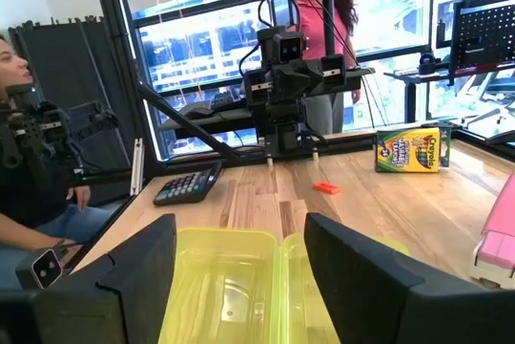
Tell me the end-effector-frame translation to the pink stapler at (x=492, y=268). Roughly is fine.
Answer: In the end effector's own frame, reaching the pink stapler at (x=492, y=268) takes a move of 0.25 m right, 0.13 m down and 0.15 m forward.
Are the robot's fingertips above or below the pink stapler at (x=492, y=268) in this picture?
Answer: In the picture, the robot's fingertips are above the pink stapler at (x=492, y=268).
